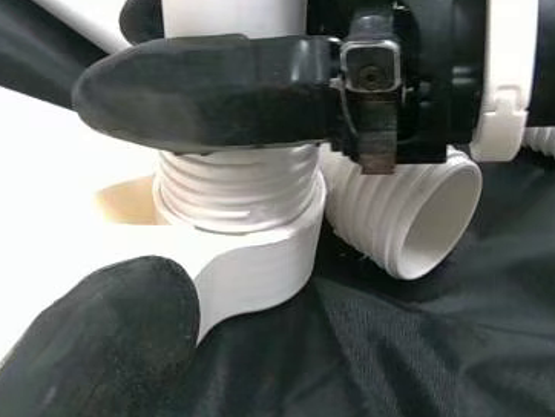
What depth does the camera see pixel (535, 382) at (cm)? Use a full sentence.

The distance from the camera to pixel (535, 382) is 19.5 centimetres.

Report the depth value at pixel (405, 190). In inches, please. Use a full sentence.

Looking through the camera, pixel (405, 190) is about 7.8 inches away.

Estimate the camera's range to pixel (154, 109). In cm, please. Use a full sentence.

From the viewpoint of this photo, pixel (154, 109) is 14.0 centimetres away.

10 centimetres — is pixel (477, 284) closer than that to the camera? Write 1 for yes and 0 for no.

0

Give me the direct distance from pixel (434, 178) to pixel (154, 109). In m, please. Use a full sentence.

A straight line from pixel (434, 178) to pixel (154, 109) would be 0.095 metres long.

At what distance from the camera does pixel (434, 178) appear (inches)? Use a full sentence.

Seen from the camera, pixel (434, 178) lies at a depth of 7.7 inches.

